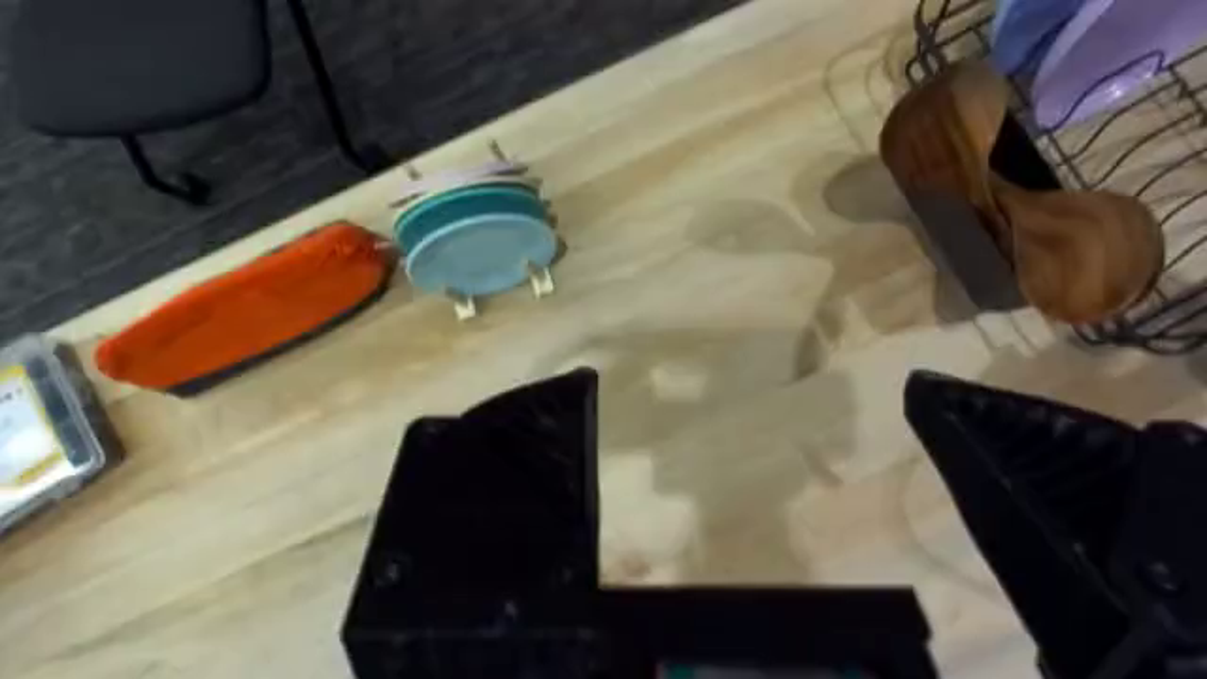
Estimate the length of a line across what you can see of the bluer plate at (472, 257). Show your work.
Physical size ≈ 11.3 cm
Opposite edges: (405, 263), (555, 246)
Size in the image = √((555 - 405)² + (263 - 246)²) = 151 px
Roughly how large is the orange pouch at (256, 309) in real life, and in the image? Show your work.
Physical size ≈ 23.4 cm
Opposite edges: (117, 379), (382, 247)
Size in the image = √((382 - 117)² + (379 - 247)²) = 296 px
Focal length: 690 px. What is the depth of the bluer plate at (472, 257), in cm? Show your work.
Depth = focal length · physical size / size in the image = 690 · 11.3 / 151 = 51.6 cm
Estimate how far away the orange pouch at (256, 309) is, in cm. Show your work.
Depth = focal length · physical size / size in the image = 690 · 23.4 / 296 = 54.5 cm
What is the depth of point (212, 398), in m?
0.600
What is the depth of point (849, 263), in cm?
56.2
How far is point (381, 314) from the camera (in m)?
0.596
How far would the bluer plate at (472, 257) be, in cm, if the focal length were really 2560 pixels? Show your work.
Depth = focal length · physical size / size in the image = 2560 · 11.3 / 151 = 191.6 cm
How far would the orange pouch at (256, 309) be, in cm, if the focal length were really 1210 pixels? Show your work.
Depth = focal length · physical size / size in the image = 1210 · 23.4 / 296 = 95.7 cm
